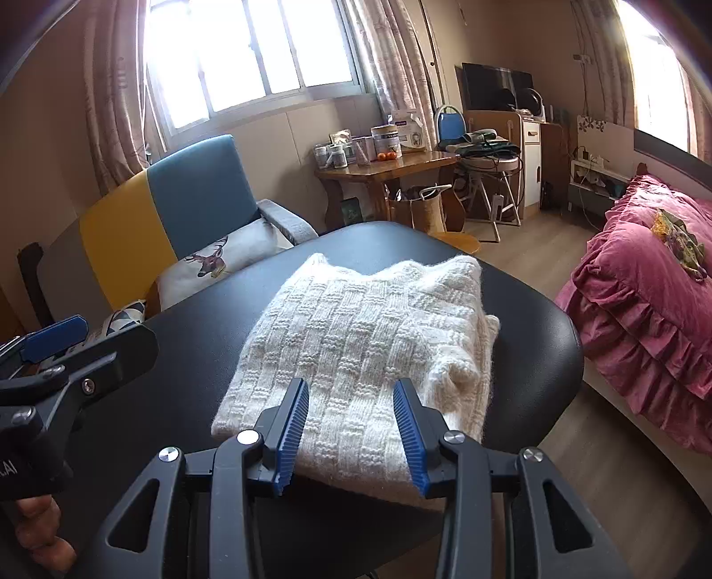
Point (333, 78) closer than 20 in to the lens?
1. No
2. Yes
1
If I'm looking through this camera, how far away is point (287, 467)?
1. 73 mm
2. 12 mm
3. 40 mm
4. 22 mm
1
